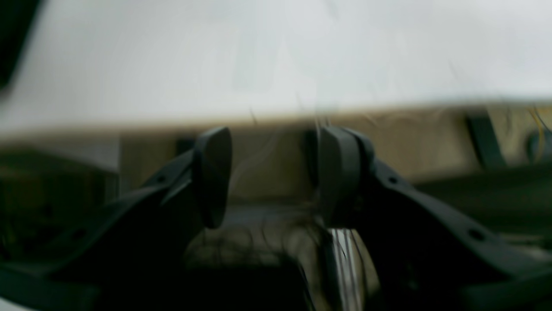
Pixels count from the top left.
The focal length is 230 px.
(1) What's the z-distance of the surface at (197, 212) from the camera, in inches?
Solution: Roughly 3.5 inches
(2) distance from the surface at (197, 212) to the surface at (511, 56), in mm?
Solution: Roughly 266 millimetres
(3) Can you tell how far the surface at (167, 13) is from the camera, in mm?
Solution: Roughly 199 millimetres
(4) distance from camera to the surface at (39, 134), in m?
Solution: Roughly 0.179 metres
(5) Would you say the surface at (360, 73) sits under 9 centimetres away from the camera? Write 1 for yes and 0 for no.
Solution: 0
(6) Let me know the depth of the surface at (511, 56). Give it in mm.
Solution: Roughly 190 millimetres
